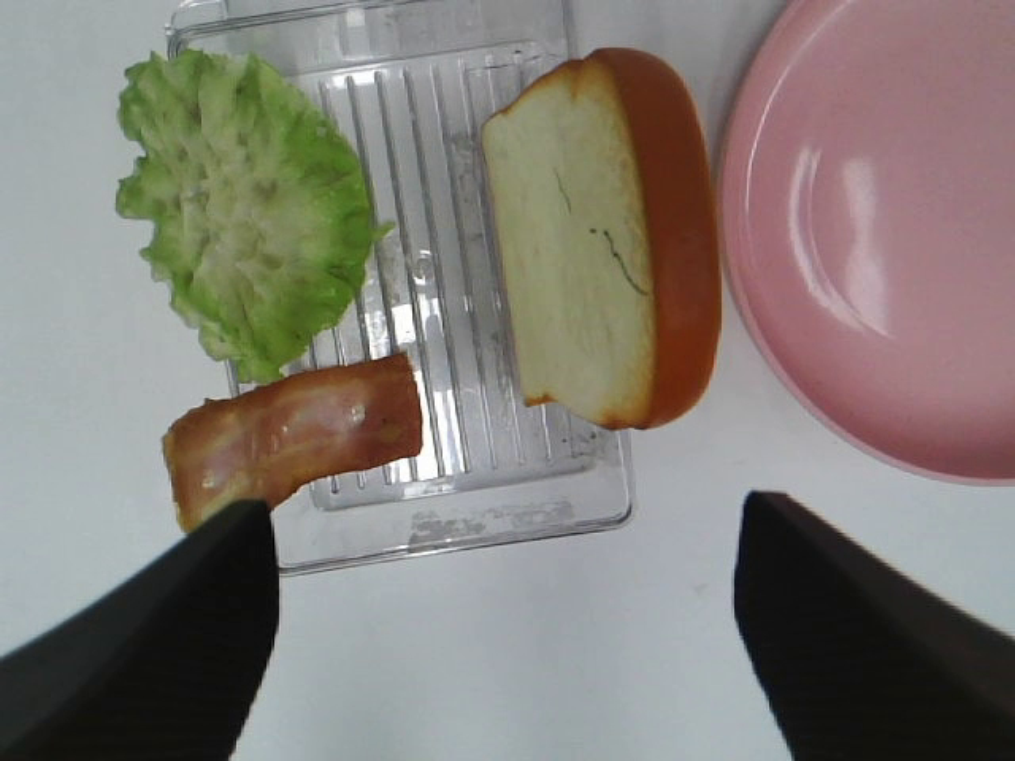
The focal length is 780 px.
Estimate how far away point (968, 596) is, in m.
0.33
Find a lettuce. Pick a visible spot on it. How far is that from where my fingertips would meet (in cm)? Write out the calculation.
Where the fingertips would meet: pixel (504, 551), depth ≈ 12.1 cm
Lettuce: pixel (246, 222), depth ≈ 28.0 cm
Forward = object depth − fingertip depth = 28.0 − 12.1 = 15.9 cm
Right of the fingertips ≈ -9.2 cm
Down from the fingertips ≈ -7.6 cm
Total distance = √(forward² + right² + down²) = √(15.9² + (-9.2)² + (-7.6)²) = 19.9 cm
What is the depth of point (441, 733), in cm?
32.9
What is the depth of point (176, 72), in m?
0.25
